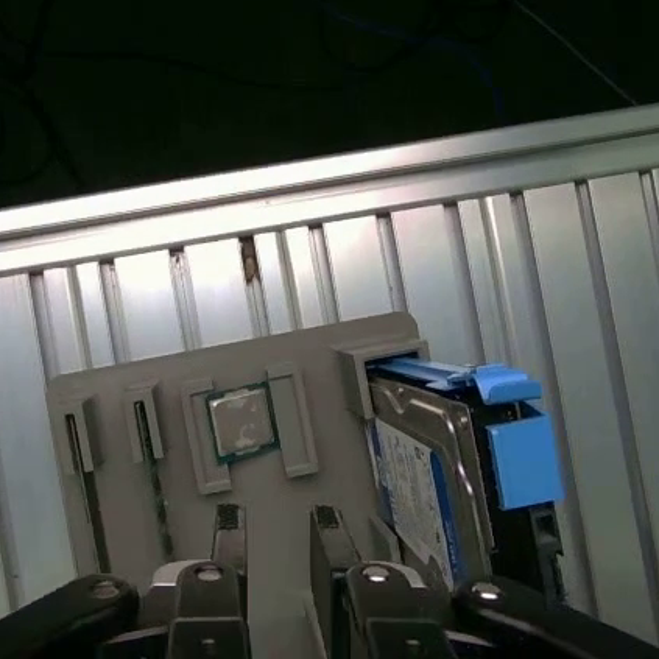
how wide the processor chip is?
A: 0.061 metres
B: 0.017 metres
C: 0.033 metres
C

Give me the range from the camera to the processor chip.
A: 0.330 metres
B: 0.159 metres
A

